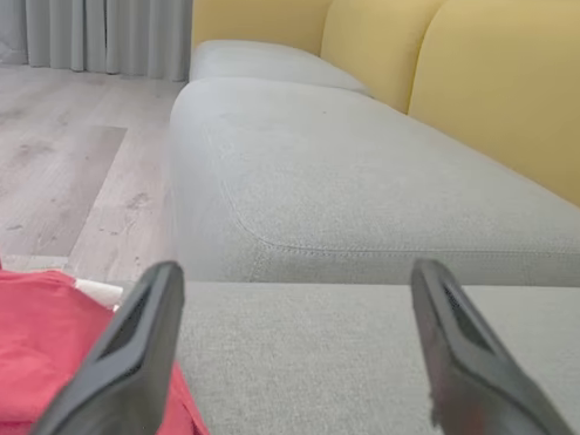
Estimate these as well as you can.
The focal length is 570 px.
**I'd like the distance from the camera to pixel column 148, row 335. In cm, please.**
8

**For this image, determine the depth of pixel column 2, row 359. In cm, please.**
23

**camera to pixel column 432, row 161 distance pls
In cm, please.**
88

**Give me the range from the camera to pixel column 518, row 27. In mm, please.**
1169

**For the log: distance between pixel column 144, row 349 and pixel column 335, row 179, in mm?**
680

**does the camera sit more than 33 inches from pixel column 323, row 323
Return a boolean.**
false

